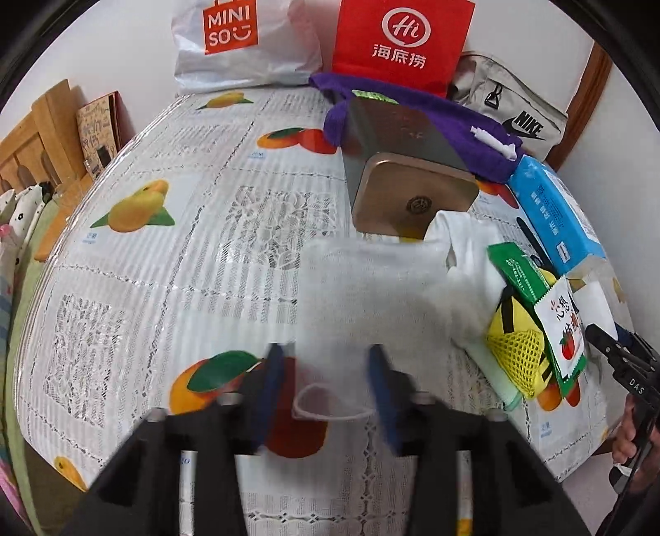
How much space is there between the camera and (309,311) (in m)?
0.141

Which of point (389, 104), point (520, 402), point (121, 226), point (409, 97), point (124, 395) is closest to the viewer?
point (124, 395)

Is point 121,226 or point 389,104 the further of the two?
point 389,104

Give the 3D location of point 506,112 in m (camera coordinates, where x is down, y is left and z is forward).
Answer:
(-0.356, -0.369, 0.324)

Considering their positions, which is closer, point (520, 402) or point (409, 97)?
point (520, 402)

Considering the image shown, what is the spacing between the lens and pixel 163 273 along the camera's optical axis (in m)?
0.139

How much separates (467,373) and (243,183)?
0.706 ft

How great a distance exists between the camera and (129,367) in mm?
107

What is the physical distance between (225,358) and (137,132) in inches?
29.31

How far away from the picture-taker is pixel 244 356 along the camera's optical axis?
0.406 ft

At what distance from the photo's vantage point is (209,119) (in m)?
0.245

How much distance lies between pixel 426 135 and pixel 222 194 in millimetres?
163

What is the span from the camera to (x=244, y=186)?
0.606ft

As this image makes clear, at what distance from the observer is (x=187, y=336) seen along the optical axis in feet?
0.405

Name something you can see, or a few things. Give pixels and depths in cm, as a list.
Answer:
- white face mask (371, 288): 15.3 cm

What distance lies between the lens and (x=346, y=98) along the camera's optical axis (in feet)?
0.791

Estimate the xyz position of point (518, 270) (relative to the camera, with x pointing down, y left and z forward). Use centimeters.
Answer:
(-1.1, -13.9, 14.4)

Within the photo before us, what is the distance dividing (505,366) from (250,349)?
0.154m
